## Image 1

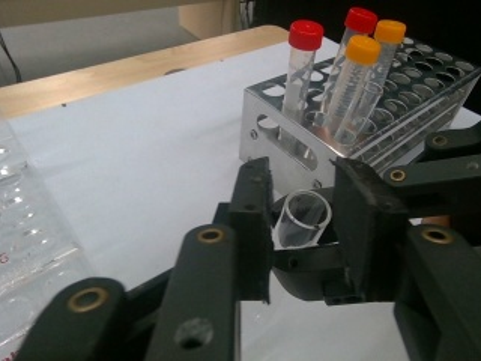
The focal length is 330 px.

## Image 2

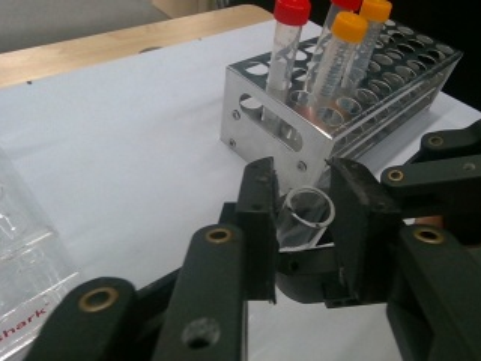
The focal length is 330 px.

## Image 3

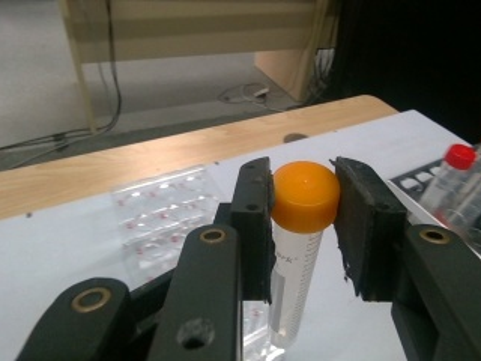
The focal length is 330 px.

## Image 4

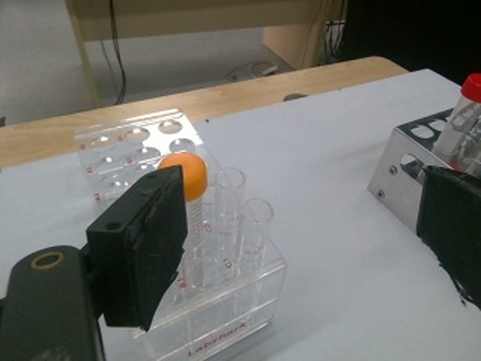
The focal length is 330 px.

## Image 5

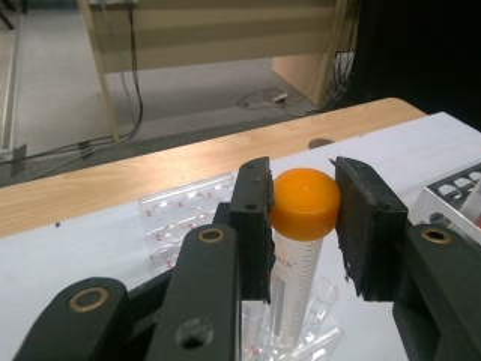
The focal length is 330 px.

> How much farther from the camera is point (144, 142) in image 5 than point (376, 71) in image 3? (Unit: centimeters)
32.9
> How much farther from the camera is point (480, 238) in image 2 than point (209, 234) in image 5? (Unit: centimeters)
5.0
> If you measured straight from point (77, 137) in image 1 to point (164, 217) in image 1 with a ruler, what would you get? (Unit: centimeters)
12.7
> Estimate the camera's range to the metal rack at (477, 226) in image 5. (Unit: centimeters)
24.5
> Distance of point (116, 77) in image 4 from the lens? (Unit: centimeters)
180.8
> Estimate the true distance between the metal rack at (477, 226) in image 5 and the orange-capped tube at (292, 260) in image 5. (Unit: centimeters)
22.4
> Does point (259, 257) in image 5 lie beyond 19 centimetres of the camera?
no
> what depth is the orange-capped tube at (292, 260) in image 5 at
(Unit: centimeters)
10.3
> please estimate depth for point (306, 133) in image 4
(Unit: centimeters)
37.1
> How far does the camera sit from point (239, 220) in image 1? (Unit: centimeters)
7.6
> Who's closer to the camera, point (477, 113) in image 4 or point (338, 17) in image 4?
point (477, 113) in image 4
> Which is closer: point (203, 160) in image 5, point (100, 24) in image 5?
point (203, 160) in image 5
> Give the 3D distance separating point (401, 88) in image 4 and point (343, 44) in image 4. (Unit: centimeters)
106.1
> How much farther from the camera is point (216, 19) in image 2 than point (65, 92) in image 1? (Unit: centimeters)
12.6
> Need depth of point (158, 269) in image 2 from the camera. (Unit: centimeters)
21.1
